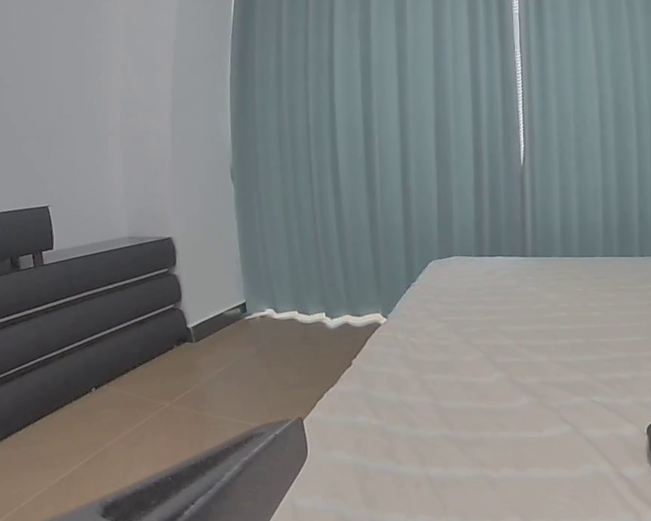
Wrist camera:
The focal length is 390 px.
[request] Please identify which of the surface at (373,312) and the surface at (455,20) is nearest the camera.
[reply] the surface at (455,20)
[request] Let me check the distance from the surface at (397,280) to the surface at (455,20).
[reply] 1.38 meters
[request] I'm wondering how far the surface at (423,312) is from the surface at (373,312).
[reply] 1.23 meters
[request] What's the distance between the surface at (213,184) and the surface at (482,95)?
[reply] 1.52 meters
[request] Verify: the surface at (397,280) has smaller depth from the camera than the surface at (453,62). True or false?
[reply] false
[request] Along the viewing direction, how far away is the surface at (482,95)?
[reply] 1.69 meters
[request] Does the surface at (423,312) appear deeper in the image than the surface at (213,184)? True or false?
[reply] false
